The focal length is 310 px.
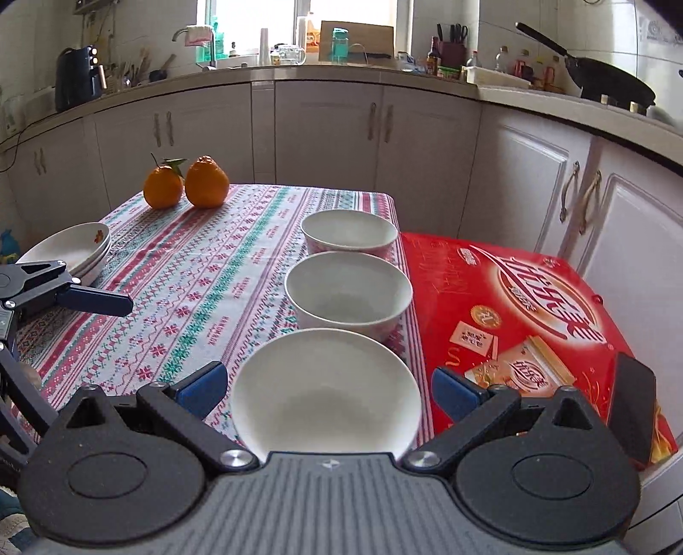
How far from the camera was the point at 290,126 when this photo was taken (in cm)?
105.3

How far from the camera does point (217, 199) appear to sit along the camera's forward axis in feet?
1.733

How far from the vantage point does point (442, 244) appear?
0.481 m

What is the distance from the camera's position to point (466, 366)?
0.952 ft

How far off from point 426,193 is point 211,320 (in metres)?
1.105

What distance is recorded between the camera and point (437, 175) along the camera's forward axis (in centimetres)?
114.3

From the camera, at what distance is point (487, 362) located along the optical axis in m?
0.294

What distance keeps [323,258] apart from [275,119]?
0.962m

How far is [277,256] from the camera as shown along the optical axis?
411 millimetres

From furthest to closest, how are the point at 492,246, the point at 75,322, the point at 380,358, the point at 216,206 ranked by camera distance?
the point at 216,206 → the point at 492,246 → the point at 75,322 → the point at 380,358

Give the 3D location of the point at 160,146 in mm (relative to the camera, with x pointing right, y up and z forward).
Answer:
(-702, 606, 1080)

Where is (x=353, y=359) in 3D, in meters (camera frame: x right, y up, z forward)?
(0.016, -0.047, 0.222)

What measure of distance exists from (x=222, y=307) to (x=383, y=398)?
201mm

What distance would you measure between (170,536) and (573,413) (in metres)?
0.103

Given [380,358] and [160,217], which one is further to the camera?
[160,217]

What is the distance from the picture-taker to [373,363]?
0.215m

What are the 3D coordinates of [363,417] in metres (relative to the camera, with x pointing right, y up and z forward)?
(0.023, -0.088, 0.212)

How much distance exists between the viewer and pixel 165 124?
1022mm

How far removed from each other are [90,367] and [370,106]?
3.702 feet

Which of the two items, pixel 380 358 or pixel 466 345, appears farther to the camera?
pixel 466 345

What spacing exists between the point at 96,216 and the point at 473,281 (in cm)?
166.7

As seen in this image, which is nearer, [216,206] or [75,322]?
[75,322]

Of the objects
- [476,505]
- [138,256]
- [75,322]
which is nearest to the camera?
[476,505]
